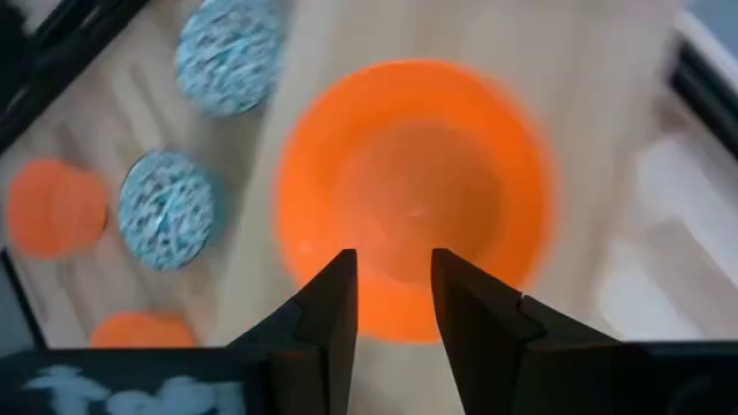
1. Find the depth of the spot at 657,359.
37 mm.
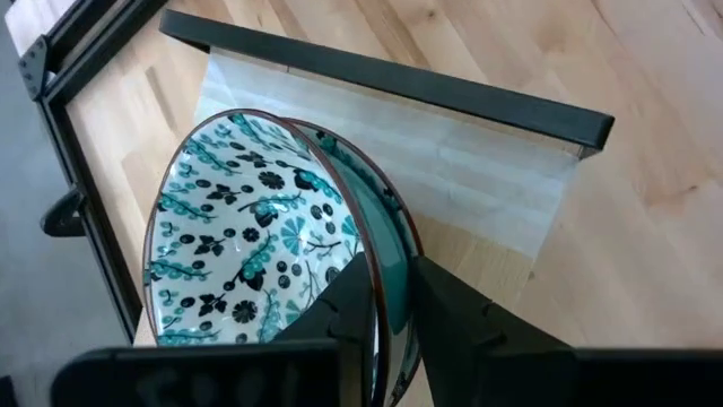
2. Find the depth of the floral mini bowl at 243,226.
160 mm.
